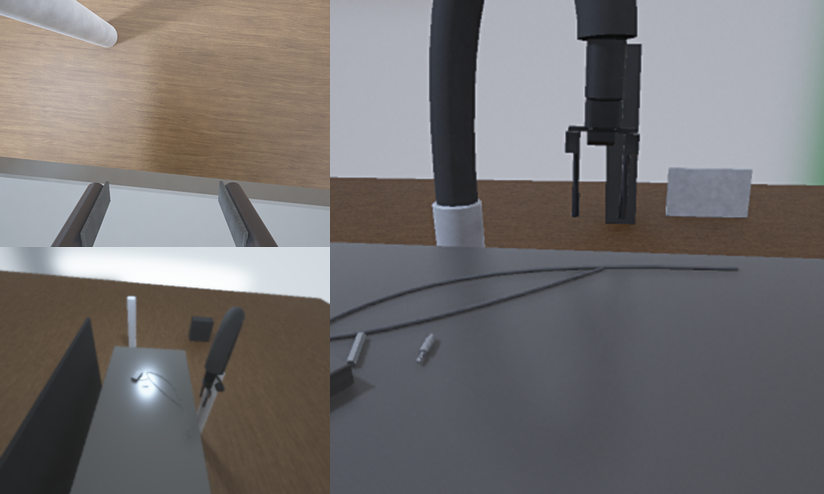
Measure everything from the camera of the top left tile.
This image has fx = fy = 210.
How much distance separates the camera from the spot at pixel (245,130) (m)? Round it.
About 0.93 m

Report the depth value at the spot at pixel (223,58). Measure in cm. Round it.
About 85 cm

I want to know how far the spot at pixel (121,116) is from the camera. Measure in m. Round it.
About 0.93 m

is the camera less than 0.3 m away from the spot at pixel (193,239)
Yes

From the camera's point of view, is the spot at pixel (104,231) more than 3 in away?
Yes

